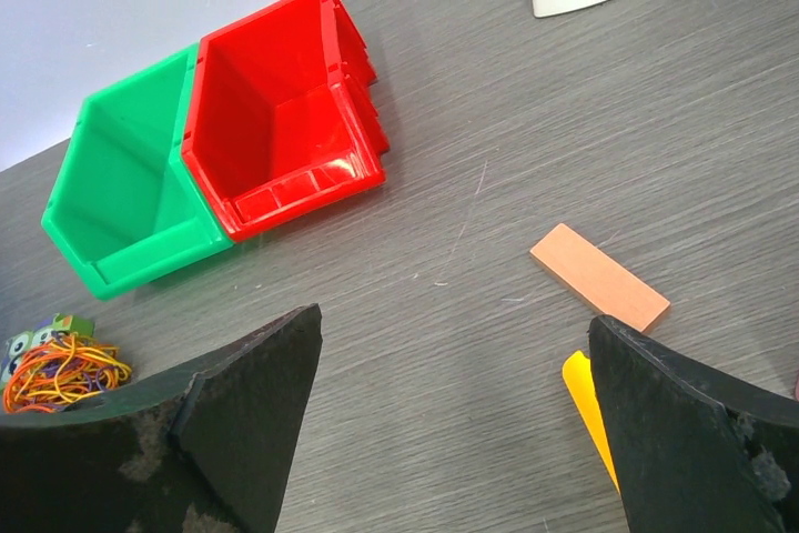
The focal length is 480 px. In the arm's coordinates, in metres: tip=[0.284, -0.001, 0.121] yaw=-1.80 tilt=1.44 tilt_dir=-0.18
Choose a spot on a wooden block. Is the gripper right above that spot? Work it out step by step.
Wooden block: pixel (592, 274)
Where the gripper would land: (535, 412)
Error right in the picture ≈ 0.038 m
Error up in the picture ≈ 0.065 m
Picture right, in the arm's axes = (cos(yaw), sin(yaw)) = (cos(-1.80), sin(-1.80)) = (-0.227, -0.974)
Picture up, in the arm's axes = (-sin(yaw), cos(yaw)) = (0.974, -0.227)
Move = error right · picture right + error up · picture up = 0.038 · (-0.227, -0.974) + 0.065 · (0.974, -0.227) = (0.055, -0.052) m
New position = tip + move = (0.284, -0.001) + (0.055, -0.052) = (0.339, -0.053) m
Length of the move = √(0.055² + (-0.052)²) = 0.076 m
Lined up (within 0.02 m)? 0.076 ≥ 0.02, so no
